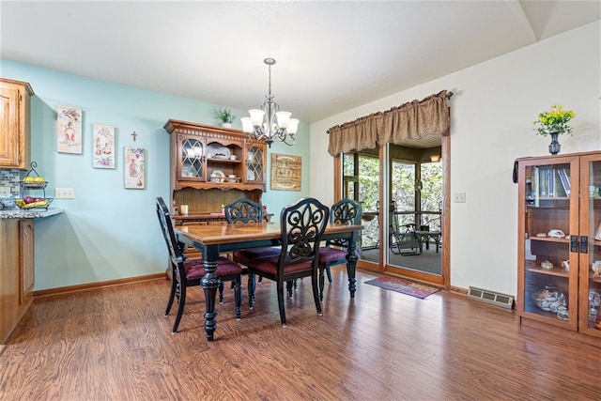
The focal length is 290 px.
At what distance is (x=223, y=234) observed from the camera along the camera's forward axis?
7.47ft

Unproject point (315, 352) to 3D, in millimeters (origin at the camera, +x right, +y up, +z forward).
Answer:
(98, -1022, 1954)

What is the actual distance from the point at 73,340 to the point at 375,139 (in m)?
3.82

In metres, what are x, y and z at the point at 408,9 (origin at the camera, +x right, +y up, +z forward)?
(0.79, 1.41, 2.15)

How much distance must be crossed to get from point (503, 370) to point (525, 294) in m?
0.95

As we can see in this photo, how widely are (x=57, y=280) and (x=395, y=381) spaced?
357 centimetres

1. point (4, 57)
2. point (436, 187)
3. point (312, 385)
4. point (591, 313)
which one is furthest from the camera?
point (436, 187)

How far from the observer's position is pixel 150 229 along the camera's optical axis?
148 inches

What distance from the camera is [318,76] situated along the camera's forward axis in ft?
10.8

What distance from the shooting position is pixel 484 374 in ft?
5.59

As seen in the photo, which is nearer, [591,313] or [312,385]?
[312,385]

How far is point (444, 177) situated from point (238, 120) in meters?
3.05

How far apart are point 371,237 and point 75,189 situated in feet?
13.1

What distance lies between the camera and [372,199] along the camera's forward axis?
446 cm

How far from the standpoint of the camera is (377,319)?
8.16 ft

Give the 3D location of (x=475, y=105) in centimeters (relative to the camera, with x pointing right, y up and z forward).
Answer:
(186, 101, 309)

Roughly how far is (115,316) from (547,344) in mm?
3418

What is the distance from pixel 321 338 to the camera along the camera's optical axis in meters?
2.15

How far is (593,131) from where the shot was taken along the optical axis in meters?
2.36

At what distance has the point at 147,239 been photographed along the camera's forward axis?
12.3 ft

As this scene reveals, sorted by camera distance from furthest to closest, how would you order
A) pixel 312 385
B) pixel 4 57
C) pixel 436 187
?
1. pixel 436 187
2. pixel 4 57
3. pixel 312 385

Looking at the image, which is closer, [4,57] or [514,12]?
[514,12]
